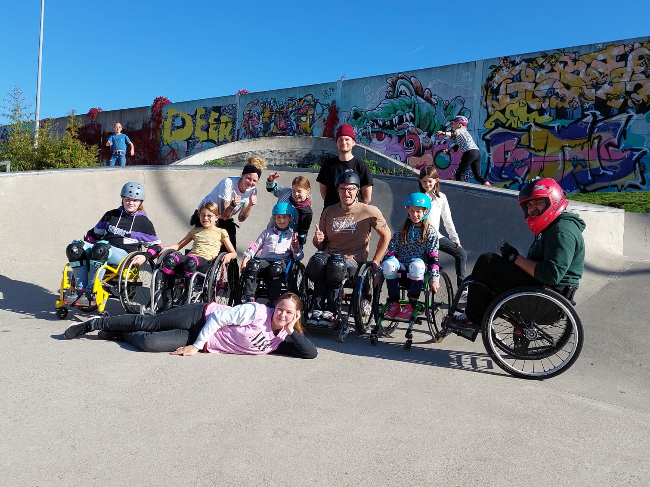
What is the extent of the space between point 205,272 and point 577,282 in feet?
11.0

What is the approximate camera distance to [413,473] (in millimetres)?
2260

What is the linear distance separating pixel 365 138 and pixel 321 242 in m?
15.9

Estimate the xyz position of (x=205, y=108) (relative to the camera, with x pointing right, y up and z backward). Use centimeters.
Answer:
(-597, 675, -2572)

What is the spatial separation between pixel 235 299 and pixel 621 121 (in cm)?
1341

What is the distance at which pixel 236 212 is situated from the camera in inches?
238

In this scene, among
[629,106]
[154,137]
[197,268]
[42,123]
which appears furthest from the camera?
[154,137]

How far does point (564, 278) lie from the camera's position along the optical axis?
12.4 feet

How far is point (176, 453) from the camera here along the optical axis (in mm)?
2320

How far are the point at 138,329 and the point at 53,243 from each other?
14.4ft

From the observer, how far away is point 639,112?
14.0 m

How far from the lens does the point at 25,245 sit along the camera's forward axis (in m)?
7.24

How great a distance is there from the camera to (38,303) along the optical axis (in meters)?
5.69

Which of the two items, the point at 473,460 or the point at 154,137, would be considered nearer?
the point at 473,460

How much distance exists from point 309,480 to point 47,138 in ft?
49.9

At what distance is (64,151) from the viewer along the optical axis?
14.2 metres

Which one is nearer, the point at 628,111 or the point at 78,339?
the point at 78,339

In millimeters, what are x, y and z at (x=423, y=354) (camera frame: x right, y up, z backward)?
(840, -949, -4379)

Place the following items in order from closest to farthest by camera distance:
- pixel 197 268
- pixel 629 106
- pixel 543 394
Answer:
pixel 543 394
pixel 197 268
pixel 629 106

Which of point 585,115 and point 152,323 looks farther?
point 585,115

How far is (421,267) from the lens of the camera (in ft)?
14.5

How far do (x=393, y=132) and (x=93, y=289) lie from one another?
16.2m

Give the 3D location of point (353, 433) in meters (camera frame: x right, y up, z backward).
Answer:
(0.15, -0.98, -2.65)
